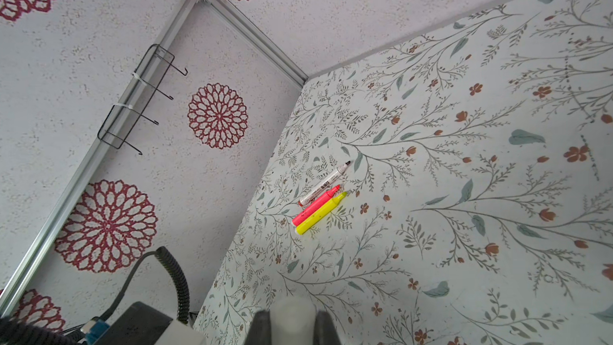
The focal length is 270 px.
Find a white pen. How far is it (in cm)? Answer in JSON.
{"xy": [305, 202], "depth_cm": 52.4}
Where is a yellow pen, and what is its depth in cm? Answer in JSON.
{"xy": [329, 206], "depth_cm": 46.6}
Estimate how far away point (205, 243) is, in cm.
75.8
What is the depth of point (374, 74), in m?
0.55
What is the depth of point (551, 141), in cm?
26.6
